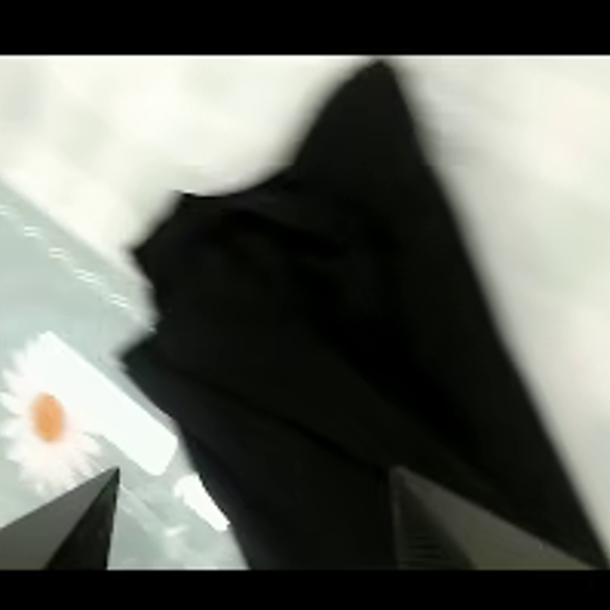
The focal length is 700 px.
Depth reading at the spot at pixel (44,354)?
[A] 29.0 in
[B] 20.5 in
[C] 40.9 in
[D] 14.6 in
B
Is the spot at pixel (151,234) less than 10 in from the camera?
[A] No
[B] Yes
A
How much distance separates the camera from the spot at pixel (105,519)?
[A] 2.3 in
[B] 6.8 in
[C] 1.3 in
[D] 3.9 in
B
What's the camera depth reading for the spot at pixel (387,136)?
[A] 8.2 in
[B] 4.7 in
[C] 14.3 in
C
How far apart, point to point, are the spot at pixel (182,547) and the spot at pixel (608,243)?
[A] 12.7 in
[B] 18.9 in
A
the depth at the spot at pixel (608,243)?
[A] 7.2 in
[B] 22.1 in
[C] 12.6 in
C
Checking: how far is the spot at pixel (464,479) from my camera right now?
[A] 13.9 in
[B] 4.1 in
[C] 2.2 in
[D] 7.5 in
A
